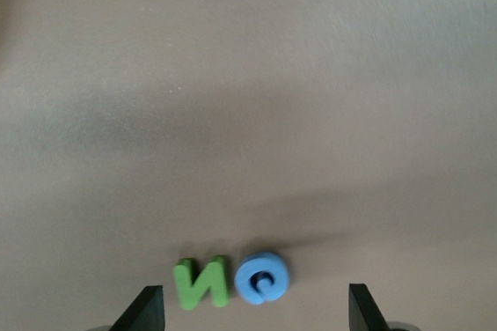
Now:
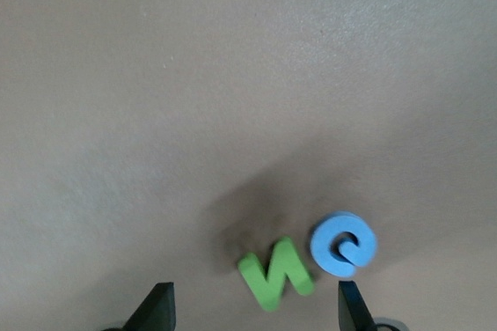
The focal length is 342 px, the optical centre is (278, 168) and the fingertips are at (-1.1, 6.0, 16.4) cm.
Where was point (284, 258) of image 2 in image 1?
[212, 275]
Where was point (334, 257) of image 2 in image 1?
[251, 288]
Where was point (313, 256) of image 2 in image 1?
[235, 281]
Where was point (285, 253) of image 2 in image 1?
[214, 271]
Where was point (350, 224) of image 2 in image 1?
[271, 267]
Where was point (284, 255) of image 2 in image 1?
[212, 273]
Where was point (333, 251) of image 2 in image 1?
[252, 283]
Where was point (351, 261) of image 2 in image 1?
[263, 295]
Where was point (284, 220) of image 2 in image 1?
[224, 243]
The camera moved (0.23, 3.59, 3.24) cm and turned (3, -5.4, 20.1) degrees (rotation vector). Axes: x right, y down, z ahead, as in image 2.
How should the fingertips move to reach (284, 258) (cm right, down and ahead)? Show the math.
In image 1: (212, 275)
Lens distortion: small
With the camera's turn undone = (212, 275) rotated by (-3, 5.4, -20.1) degrees = (287, 305)
Shift in y = 305 - 258 = 47 px
Pixels from centre = 305 - 168 = 137 px
Depth = (focal length * move down - pixels from centre * move ahead) / shift = (342 * 3.59 - 137 * 3.24) / 47 = (1227.78 - 443.88) / 47 = 783.9 / 47 = 16.7 cm
Right of the camera = (x - centre x) * depth / focal length = (284 - 278) * 16.7 / 342 = 0.3 cm
Down from the camera = (y - centre y) * depth / focal length = (258 - 168) * 16.7 / 342 = 4.4 cm
Offset = (right, down, depth) - fingertips = (0.3, 4.4, 16.7) - (-1.1, 6.0, 16.4) = (1.4, -1.6, 0.3) cm
If I closed now, would that point be between the fingertips? maybe
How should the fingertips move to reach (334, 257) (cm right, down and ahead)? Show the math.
In image 1: (251, 288)
Lens distortion: small
With the camera's turn undone = (251, 288) rotated by (-3, 5.4, -20.1) degrees = (329, 305)
Shift in y = 305 - 257 = 48 px
Pixels from centre = 305 - 168 = 137 px
Depth = (focal length * move down - pixels from centre * move ahead) / shift = (342 * 3.59 - 137 * 3.24) / 48 = (1227.78 - 443.88) / 48 = 783.9 / 48 = 16.3 cm
Right of the camera = (x - centre x) * depth / focal length = (334 - 278) * 16.3 / 342 = 2.7 cm
Down from the camera = (y - centre y) * depth / focal length = (257 - 168) * 16.3 / 342 = 4.2 cm
Offset = (right, down, depth) - fingertips = (2.7, 4.2, 16.3) - (-1.1, 6.0, 16.4) = (3.8, -1.8, -0.1) cm
If I closed now, would that point be between the fingertips? maybe
